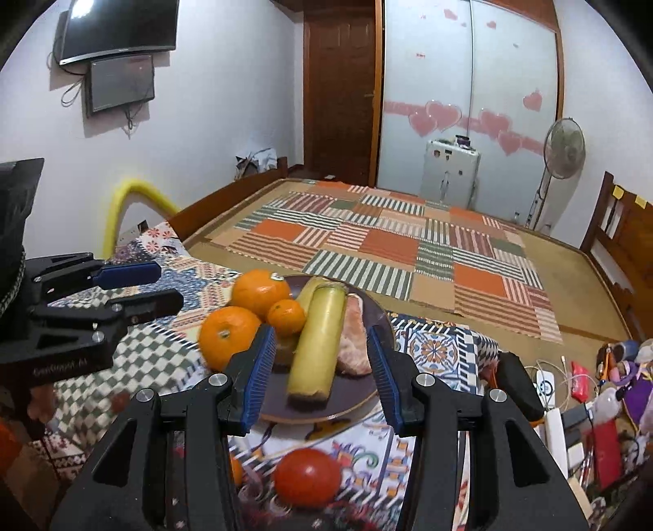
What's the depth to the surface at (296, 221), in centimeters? approximately 93.6 cm
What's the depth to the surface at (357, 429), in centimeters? approximately 18.9 cm
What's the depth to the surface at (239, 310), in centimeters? approximately 21.9 cm
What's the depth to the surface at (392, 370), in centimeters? approximately 8.5 cm
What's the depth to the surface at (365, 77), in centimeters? approximately 194.9 cm
